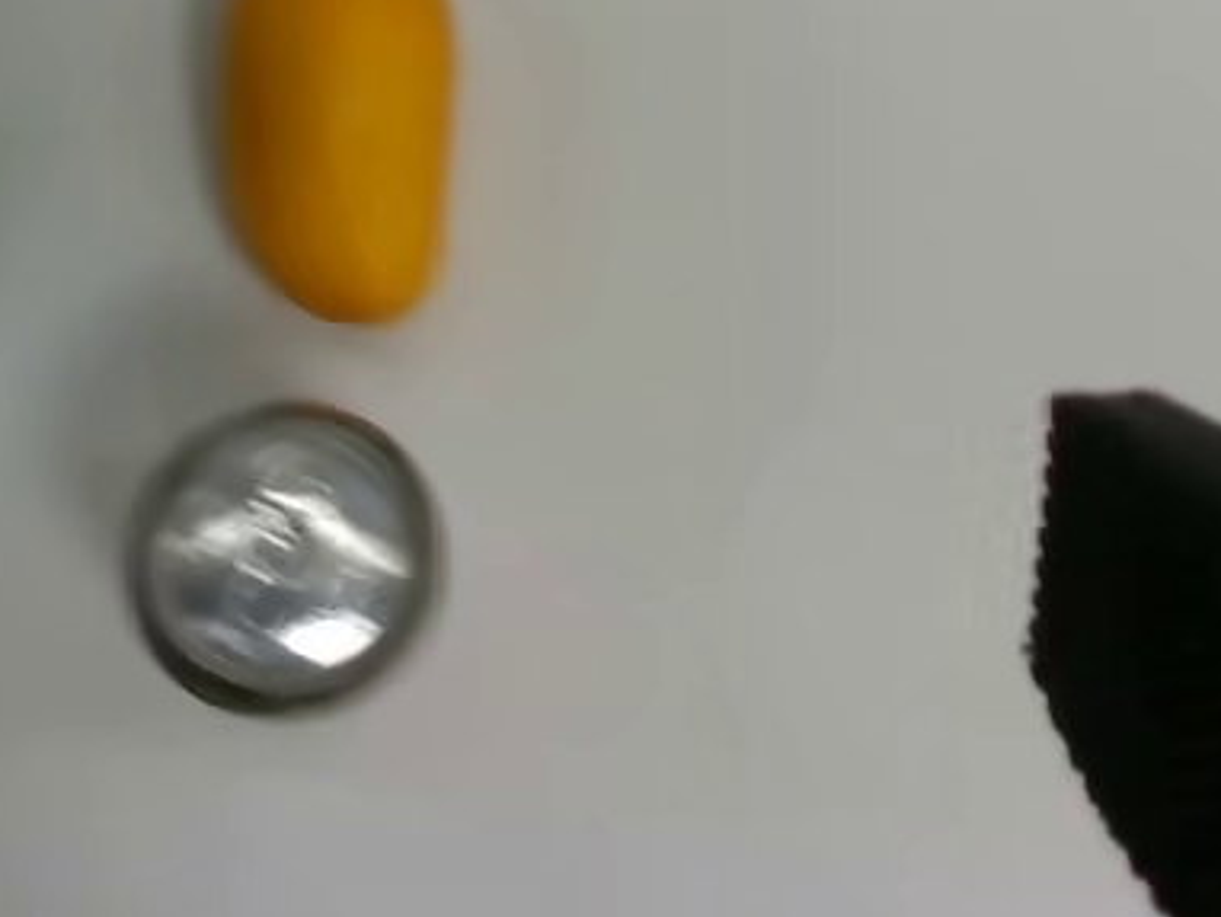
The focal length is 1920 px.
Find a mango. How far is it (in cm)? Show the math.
Position in the image: (337, 94)
Opposite edges: (218, 102), (455, 102)
Size in the image = 455 − 218 = 237 px
Physical size ≈ 6.2 cm
Depth = focal length × physical size ÷ size in the image = 1920 × 6.2 ÷ 237 = 50.2 cm
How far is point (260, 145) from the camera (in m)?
0.490
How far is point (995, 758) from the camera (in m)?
0.461
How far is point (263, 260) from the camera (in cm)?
49.4
